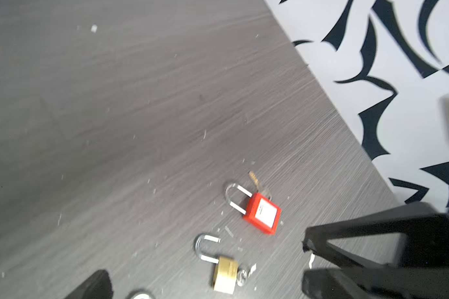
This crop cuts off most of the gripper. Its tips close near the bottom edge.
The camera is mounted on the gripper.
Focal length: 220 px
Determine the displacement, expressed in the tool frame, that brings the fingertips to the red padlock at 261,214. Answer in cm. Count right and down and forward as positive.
(7.0, 11.4, 17.9)
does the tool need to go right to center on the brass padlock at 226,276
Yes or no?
yes
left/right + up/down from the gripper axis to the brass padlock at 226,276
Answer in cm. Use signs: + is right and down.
(1.8, 15.5)
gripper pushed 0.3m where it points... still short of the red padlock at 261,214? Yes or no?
no
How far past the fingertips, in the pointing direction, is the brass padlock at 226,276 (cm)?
11.9
